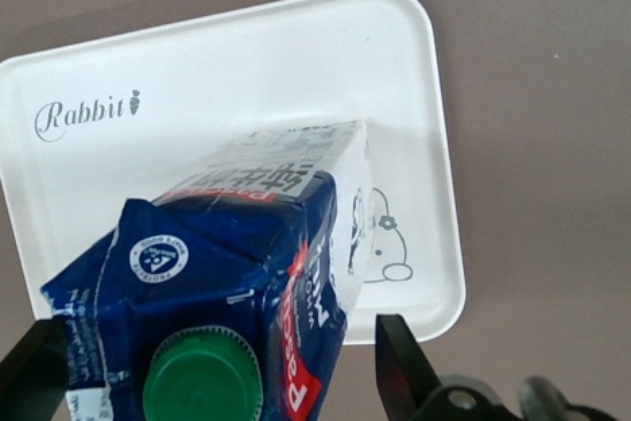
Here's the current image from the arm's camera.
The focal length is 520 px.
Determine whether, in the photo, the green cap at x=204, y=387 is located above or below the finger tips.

below

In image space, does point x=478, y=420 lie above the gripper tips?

no

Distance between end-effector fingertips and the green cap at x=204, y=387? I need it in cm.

4

